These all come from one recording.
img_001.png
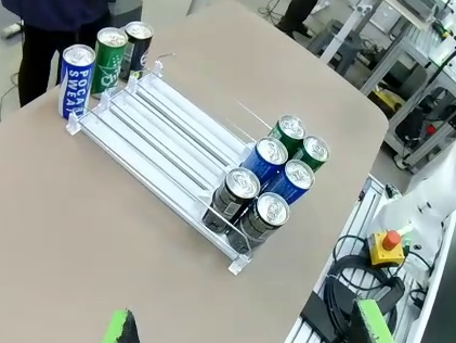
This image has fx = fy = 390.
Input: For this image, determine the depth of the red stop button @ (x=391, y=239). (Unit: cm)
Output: 86.6 cm.
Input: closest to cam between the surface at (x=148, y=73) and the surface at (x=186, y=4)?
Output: The surface at (x=148, y=73).
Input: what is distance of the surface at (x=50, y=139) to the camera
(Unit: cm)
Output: 61.5 cm.
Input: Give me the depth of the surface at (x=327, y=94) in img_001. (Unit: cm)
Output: 100.2 cm.
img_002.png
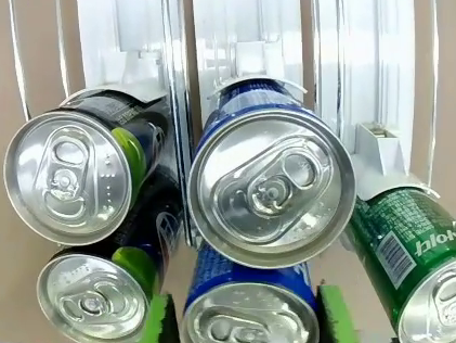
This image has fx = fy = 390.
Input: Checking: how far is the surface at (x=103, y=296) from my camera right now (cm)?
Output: 15.2 cm.
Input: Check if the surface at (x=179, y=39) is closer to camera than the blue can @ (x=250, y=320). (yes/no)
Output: No.
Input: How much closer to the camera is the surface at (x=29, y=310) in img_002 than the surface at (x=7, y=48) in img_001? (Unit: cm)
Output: 150.8 cm.
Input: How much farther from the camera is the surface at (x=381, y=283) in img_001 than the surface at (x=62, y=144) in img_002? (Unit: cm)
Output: 76.8 cm.
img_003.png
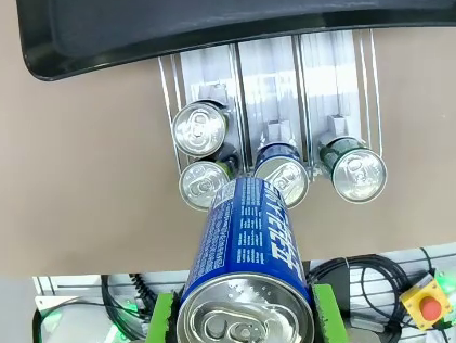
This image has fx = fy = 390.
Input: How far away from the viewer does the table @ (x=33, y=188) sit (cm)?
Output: 54.7 cm.
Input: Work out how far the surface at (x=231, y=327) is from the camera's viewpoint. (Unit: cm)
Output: 12.5 cm.
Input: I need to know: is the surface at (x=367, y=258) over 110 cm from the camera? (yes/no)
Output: No.
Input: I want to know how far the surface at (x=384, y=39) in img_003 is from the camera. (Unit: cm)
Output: 45.0 cm.
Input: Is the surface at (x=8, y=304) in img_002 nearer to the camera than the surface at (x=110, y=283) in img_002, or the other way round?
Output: The surface at (x=110, y=283) in img_002.
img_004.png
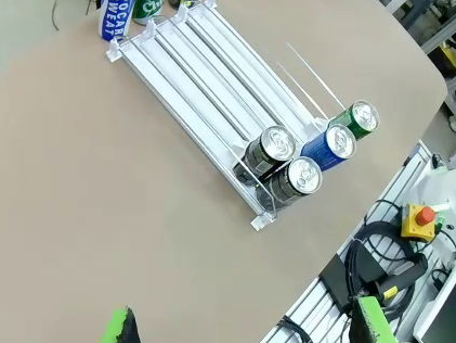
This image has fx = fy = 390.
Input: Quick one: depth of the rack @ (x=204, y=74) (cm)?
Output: 65.8 cm.
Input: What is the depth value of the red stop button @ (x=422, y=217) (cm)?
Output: 82.1 cm.
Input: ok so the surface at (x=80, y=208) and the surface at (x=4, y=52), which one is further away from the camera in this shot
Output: The surface at (x=4, y=52).
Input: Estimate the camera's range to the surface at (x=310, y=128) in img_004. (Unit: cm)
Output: 69.2 cm.
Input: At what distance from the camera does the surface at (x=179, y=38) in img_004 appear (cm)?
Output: 66.5 cm.
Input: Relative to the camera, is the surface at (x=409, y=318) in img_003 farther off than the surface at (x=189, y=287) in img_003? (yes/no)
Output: Yes.
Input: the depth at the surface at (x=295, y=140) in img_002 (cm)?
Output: 11.4 cm.
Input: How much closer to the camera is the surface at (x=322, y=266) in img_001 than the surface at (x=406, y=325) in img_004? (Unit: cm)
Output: 13.3 cm.
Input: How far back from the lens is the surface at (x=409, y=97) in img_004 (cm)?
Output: 85.1 cm.
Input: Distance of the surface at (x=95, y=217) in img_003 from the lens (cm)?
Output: 54.6 cm.
